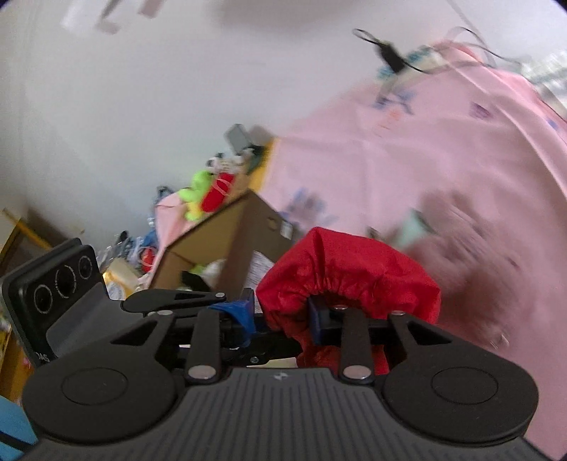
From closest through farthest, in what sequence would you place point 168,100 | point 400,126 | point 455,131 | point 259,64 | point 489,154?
point 489,154 < point 455,131 < point 400,126 < point 259,64 < point 168,100

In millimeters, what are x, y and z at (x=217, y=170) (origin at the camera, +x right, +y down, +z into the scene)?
(-214, -207, 843)

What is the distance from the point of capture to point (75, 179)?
1.065 metres

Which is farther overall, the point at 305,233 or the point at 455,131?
the point at 305,233

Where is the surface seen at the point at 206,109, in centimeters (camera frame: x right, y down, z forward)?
(-23.6, -38.2, 72.9)

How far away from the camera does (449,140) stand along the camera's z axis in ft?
0.993

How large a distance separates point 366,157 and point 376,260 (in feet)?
1.147

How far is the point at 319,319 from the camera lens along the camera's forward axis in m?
0.102

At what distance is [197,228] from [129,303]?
33.8cm

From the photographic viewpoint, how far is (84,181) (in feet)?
3.488

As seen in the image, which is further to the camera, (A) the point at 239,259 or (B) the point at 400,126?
(B) the point at 400,126

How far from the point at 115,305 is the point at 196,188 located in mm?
729

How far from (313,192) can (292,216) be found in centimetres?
5.9

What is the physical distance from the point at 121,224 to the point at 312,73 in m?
1.279

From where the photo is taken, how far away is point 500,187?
0.702 ft

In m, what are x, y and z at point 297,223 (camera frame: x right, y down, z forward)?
(0.027, -0.017, 0.462)

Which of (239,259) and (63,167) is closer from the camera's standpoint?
(239,259)

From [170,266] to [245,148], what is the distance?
400 mm

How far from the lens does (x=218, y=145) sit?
83.5cm

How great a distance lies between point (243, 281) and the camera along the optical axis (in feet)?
1.079

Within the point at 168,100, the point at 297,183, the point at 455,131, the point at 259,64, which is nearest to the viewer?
the point at 455,131

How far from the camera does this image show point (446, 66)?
1.243ft

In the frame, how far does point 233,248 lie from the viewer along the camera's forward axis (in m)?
0.335
